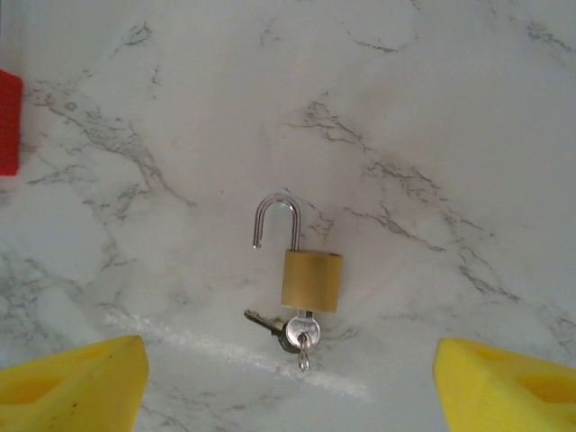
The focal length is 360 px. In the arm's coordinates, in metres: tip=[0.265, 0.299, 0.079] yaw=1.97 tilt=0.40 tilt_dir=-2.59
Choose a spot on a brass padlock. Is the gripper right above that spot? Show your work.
Brass padlock: at (312, 280)
Going straight down, the gripper lands at: (299, 300)
Gap right in the picture: about 0.006 m
Gap up in the picture: about 0.008 m
Picture right, in the arm's axes = (cos(yaw), sin(yaw)) = (cos(1.97), sin(1.97)) = (-0.389, 0.921)
Picture up, in the arm's axes = (-sin(yaw), cos(yaw)) = (-0.921, -0.389)
Move = gap right * picture right + gap up * picture up = 0.006 * (-0.389, 0.921) + 0.008 * (-0.921, -0.389) = (-0.010, 0.002) m
Goal = tip + move = (0.265, 0.299) + (-0.010, 0.002) = (0.255, 0.301) m
Distance to move = sqrt((-0.010)^2 + 0.002^2) = 0.010 m
Lined up (within 0.02 m)? 0.010 < 0.02, so yes
